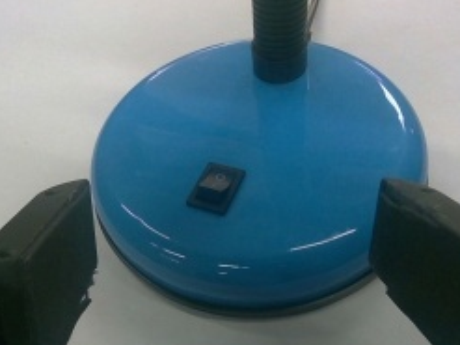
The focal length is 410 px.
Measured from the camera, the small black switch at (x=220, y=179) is 15.0 centimeters away.
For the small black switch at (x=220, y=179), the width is 1.5 centimeters.
